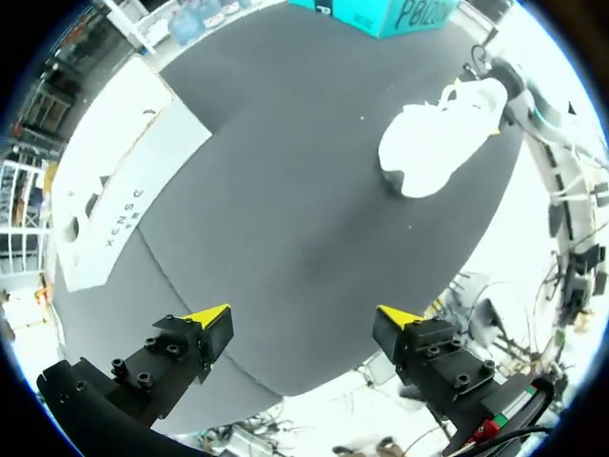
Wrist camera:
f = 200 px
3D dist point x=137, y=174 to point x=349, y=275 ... 30 centimeters
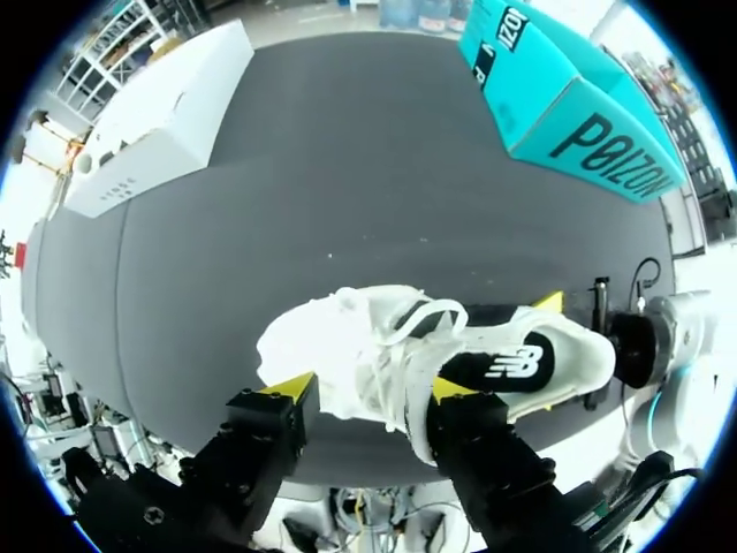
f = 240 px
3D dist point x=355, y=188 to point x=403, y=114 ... 12 centimeters
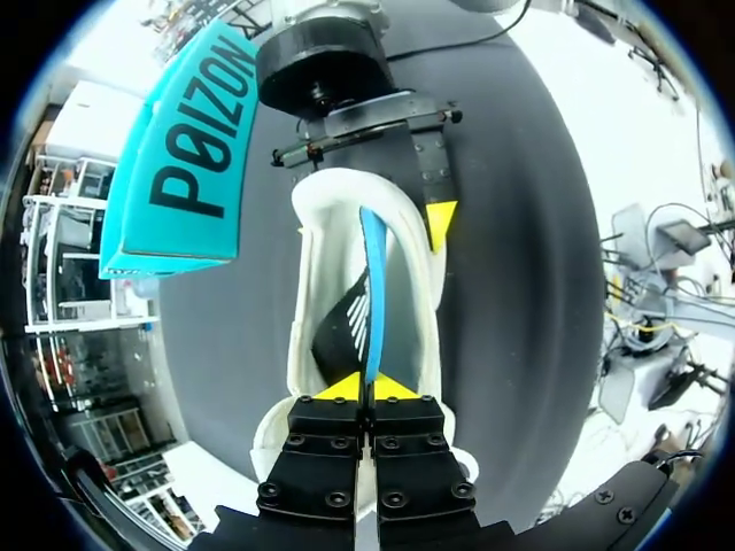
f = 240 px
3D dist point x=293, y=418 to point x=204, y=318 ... 32 centimeters
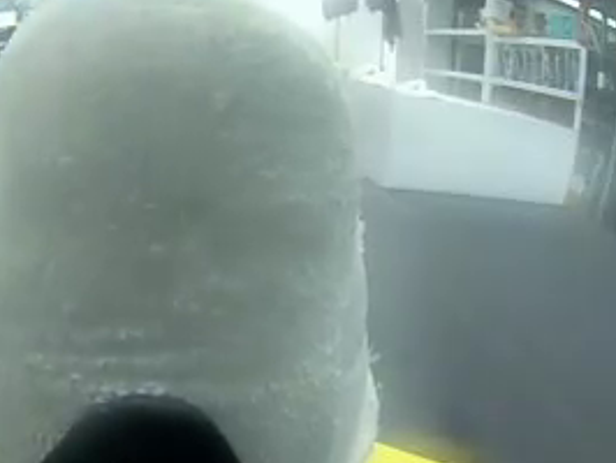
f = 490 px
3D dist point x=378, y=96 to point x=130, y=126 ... 48 centimeters
